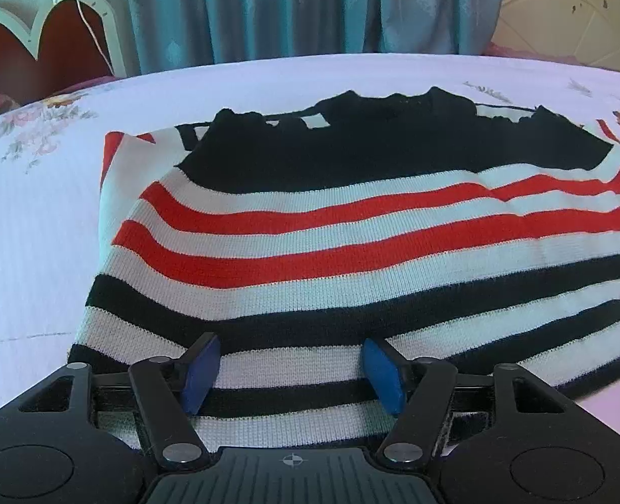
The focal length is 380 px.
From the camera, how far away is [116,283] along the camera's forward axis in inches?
5.69

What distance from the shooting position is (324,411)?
132 mm

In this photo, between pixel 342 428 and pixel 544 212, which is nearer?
pixel 342 428

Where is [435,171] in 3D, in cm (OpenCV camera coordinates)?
(8.0, -5.1, 22.8)

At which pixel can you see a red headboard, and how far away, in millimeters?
[16,51], 1036 millimeters

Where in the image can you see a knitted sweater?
(369, 233)

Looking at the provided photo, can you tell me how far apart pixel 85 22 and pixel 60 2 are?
15.7cm

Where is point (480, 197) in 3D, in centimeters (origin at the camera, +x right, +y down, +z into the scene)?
(9.7, -3.1, 19.8)

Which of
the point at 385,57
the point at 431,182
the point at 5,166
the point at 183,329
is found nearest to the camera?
the point at 183,329

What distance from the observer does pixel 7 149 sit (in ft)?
0.988

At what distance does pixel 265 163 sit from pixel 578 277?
0.201 metres

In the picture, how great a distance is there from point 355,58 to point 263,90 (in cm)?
15.7

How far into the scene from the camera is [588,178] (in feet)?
0.744

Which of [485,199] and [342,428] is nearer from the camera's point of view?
[342,428]

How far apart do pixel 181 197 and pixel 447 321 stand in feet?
0.499

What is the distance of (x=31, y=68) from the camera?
3.639 ft

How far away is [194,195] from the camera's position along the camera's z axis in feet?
0.682

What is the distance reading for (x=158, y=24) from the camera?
1143 millimetres

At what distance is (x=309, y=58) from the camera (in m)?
0.443
